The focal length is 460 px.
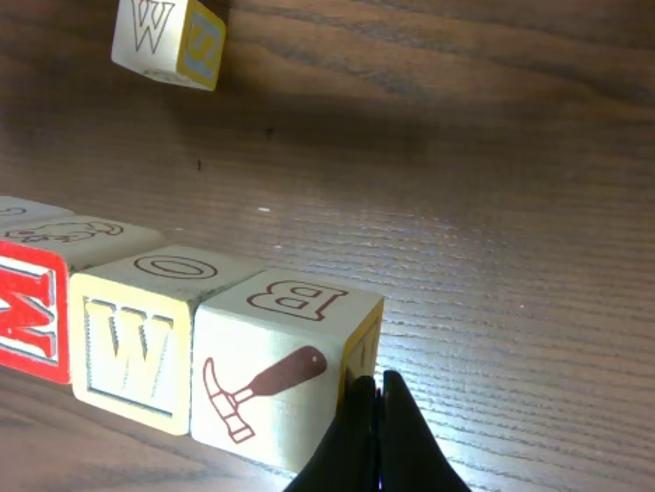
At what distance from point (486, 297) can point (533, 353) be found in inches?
1.16

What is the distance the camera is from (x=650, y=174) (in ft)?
0.528

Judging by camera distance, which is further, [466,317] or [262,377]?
[466,317]

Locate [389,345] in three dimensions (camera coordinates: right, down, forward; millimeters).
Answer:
(27, 43, 194)

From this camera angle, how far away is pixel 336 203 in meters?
0.196

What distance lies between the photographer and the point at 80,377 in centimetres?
10.5

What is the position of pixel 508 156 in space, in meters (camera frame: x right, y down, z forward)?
(0.072, -0.036, 0.175)

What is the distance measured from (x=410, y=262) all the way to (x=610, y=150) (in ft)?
0.291

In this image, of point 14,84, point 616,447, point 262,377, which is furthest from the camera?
point 14,84

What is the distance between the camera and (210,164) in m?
0.212

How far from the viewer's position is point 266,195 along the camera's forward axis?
0.673 feet

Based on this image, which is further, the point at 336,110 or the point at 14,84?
the point at 14,84

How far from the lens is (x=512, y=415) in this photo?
0.595 feet

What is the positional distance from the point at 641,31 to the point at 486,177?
77 millimetres

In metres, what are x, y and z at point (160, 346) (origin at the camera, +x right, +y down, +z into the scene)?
(-0.034, 0.021, 0.096)

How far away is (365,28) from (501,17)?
0.055 metres

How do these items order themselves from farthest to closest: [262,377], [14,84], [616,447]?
[14,84] → [616,447] → [262,377]

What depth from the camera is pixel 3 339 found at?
4.52 inches

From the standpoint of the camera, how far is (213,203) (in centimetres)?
21.3

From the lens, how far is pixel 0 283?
0.366 feet

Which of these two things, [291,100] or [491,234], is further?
[291,100]

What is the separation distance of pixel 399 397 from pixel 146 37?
17.0cm
